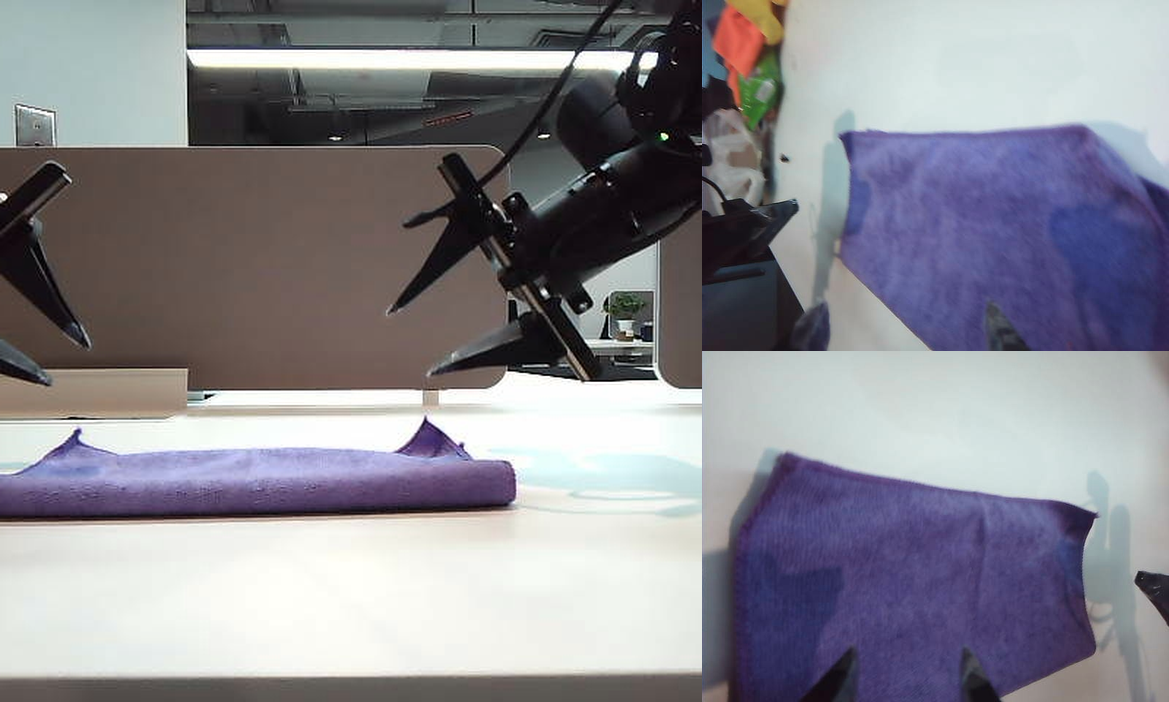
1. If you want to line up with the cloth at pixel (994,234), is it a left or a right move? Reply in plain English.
Pretty sure it's right.
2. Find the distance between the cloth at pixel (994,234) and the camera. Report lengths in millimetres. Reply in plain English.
Around 195 mm.
